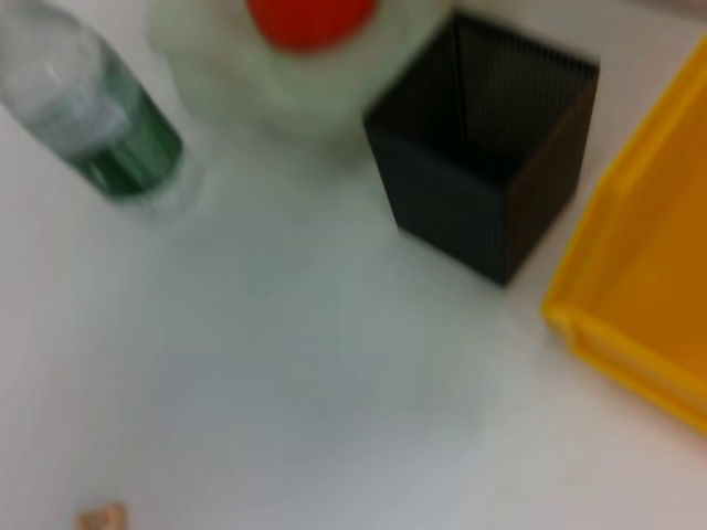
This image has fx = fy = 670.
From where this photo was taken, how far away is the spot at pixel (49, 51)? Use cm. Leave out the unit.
30.1
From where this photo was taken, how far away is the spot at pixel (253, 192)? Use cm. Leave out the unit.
40.6
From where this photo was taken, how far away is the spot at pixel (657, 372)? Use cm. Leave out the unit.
26.9
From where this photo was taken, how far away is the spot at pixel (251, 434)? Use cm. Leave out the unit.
34.4
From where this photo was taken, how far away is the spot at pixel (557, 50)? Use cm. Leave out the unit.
28.2
